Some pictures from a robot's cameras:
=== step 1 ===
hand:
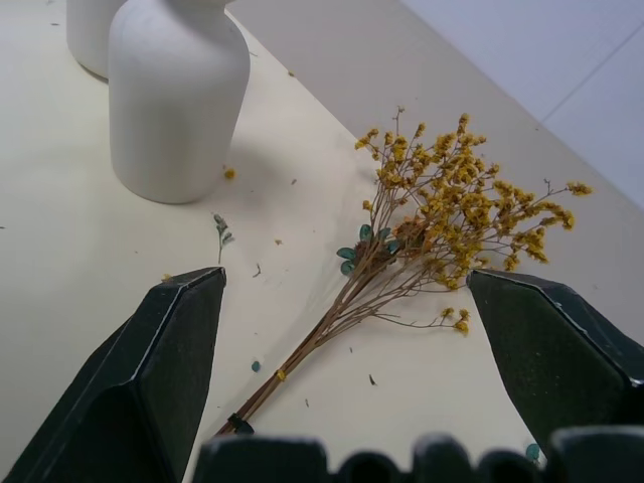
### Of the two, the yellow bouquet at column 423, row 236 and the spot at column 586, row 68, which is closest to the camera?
It looks like the yellow bouquet at column 423, row 236 is nearer.

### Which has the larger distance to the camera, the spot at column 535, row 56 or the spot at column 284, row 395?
The spot at column 535, row 56, I'd say.

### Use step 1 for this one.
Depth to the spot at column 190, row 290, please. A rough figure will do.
I'd say 8 centimeters.

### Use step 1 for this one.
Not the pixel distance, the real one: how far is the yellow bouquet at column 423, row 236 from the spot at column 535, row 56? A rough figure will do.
Somewhere around 50 centimeters.

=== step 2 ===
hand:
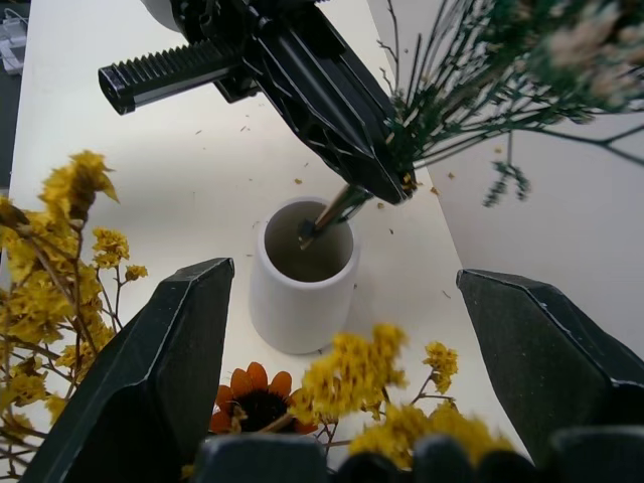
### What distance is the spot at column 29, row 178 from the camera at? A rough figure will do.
37 centimeters.

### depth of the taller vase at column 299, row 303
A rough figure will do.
The depth is 25 centimeters.

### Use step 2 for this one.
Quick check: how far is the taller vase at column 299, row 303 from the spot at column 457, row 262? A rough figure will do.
~22 centimeters

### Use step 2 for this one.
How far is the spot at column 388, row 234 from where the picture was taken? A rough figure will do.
The depth is 41 centimeters.

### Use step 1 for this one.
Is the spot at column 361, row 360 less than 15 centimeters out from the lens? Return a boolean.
False

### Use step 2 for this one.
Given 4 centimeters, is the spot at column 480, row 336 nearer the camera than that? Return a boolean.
False

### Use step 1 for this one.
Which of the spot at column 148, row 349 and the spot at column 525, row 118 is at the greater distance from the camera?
It's the spot at column 525, row 118.

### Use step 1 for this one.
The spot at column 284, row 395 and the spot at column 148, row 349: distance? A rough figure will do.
Straight line: 19 centimeters.

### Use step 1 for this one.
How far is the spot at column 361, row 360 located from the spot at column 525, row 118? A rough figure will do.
About 58 centimeters.

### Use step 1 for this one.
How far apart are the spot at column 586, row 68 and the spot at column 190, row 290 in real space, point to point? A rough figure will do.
That's roughly 71 centimeters.

